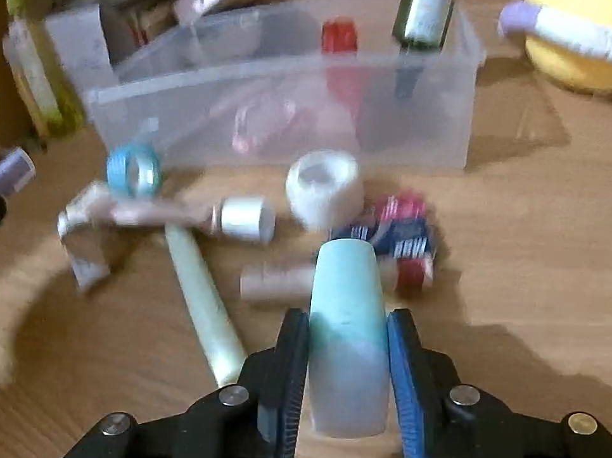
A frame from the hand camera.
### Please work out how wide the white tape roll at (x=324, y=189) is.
0.039 meters

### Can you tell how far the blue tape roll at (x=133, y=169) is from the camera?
0.236 meters

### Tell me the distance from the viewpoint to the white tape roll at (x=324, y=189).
0.191 meters

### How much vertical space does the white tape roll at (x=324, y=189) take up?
0.025 meters

